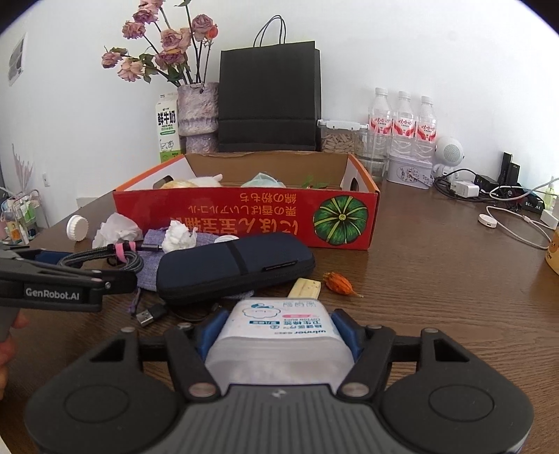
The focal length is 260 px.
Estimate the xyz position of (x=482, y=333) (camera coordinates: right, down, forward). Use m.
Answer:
(0.181, 0.073, 0.172)

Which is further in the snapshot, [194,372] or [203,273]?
[203,273]

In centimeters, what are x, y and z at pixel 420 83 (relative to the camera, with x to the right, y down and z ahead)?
(37.1, -44.6, 50.5)

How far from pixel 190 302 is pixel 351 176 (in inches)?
12.67

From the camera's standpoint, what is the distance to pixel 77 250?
0.30 m

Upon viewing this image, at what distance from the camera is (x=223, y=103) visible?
0.58 meters

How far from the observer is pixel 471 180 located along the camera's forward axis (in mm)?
573

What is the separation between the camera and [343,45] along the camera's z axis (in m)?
0.51

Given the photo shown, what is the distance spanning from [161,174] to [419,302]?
1.357ft

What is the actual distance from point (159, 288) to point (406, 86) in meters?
0.71

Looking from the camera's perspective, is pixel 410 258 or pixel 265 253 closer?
pixel 265 253

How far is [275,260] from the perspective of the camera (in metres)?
0.22

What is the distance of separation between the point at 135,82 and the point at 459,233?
1057 millimetres

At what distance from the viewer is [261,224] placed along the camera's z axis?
0.29 metres

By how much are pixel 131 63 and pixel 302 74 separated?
44.8cm

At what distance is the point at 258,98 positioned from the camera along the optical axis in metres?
0.55

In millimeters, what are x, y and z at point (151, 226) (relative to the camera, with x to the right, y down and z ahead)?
(-165, -32, 303)

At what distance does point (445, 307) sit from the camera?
0.672ft

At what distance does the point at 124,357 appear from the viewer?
0.222 ft

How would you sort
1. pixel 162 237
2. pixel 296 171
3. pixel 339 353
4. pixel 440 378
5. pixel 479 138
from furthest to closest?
pixel 479 138
pixel 296 171
pixel 162 237
pixel 339 353
pixel 440 378

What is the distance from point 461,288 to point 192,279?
0.26 m

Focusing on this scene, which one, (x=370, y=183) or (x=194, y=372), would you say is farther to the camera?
(x=370, y=183)

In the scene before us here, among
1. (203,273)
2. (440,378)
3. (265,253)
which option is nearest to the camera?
(440,378)
